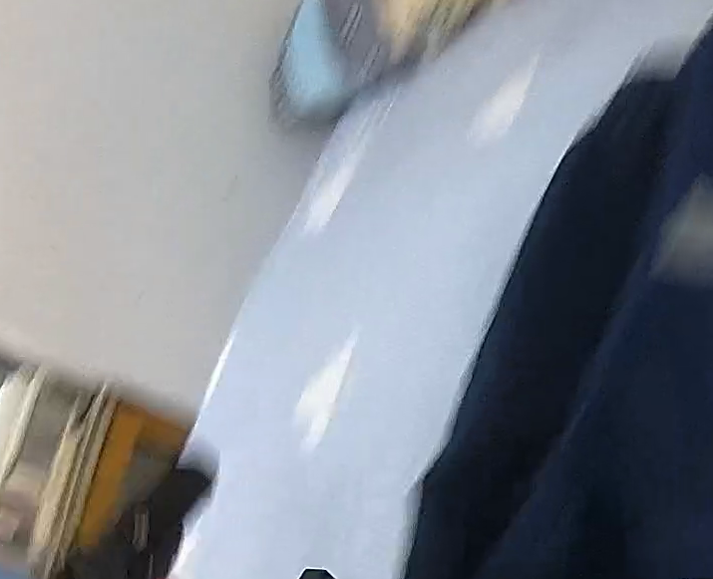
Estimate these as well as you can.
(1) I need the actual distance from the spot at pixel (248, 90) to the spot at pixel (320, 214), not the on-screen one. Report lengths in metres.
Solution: 0.418m
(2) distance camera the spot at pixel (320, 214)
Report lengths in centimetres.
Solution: 88.4cm
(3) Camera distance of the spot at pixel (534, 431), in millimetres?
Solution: 222mm
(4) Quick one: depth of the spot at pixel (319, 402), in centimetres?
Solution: 53.6cm
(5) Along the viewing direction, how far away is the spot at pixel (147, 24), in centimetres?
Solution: 107.1cm
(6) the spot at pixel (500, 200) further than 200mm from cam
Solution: yes
